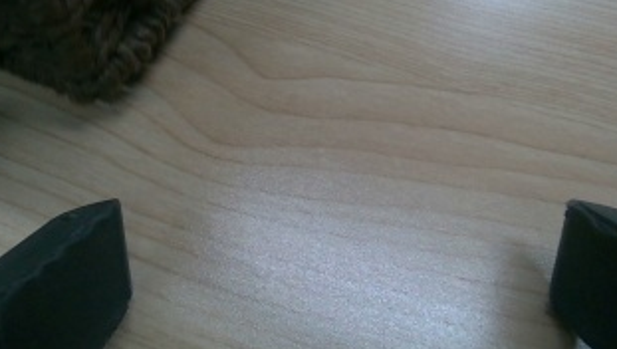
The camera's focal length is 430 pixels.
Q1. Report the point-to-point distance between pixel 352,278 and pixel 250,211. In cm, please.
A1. approximately 2.9cm

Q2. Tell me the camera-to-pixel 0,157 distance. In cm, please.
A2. approximately 11.2cm

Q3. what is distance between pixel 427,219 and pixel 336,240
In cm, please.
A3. approximately 2.3cm

